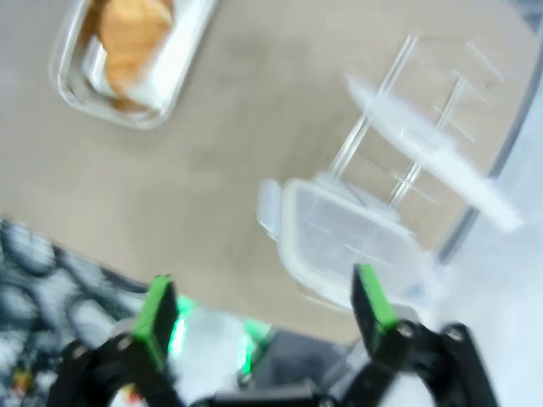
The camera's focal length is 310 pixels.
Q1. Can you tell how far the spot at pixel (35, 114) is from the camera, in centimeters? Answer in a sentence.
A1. Measured from the camera, the spot at pixel (35, 114) is 29.1 cm away.

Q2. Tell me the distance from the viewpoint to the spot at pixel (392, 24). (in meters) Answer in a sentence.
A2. Looking through the camera, the spot at pixel (392, 24) is about 0.282 m away.

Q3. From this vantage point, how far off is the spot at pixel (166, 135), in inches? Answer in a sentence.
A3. Along the camera's viewing axis, the spot at pixel (166, 135) is 12.7 in out.

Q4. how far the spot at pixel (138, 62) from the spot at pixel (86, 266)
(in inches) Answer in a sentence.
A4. Between the spot at pixel (138, 62) and the spot at pixel (86, 266), the distance is 18.5 in.

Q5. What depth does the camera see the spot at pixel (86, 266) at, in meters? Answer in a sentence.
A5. The estimated depth of the spot at pixel (86, 266) from the camera is 0.555 m.

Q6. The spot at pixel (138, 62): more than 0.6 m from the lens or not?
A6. Nope.

